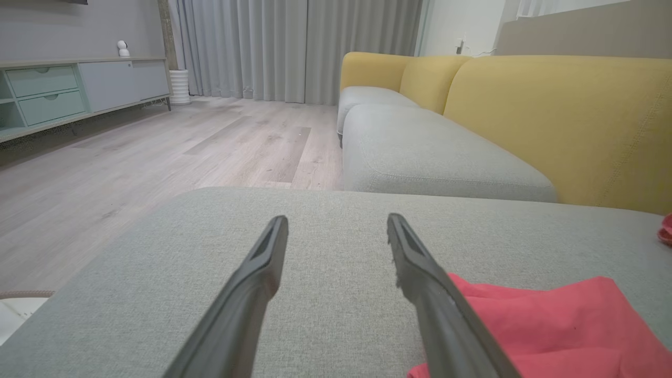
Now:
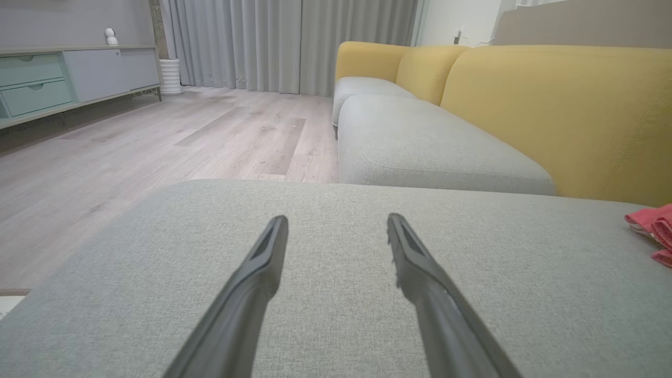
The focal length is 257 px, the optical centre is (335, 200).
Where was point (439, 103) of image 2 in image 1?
[442, 112]
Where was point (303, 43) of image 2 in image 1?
[308, 54]
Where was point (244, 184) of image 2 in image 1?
[254, 191]
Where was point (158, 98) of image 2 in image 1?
[168, 108]
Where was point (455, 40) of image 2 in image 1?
[458, 50]
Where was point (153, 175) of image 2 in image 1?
[163, 183]
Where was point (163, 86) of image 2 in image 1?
[172, 96]
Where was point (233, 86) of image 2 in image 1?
[240, 96]
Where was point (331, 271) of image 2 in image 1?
[337, 273]
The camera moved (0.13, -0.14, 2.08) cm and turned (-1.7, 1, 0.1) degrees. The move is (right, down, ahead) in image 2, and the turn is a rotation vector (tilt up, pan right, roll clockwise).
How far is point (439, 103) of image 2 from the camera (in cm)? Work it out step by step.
Same point in image 1: (442, 112)
Lens distortion: small
Corrected for the turn = (442, 112) rotated by (1.7, -1, -0.1) degrees = (438, 104)
Shift in x = 438 − 439 = -1 px, too small to triangulate
Depth by eye ≈ 164.2 cm
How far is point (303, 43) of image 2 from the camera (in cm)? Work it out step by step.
Same point in image 1: (308, 54)
Lens distortion: small
Corrected for the turn = (308, 54) rotated by (1.7, -1, -0.1) degrees = (303, 43)
Shift in x = 303 − 303 = 0 px, too small to triangulate
Depth by eye ≈ 333.1 cm
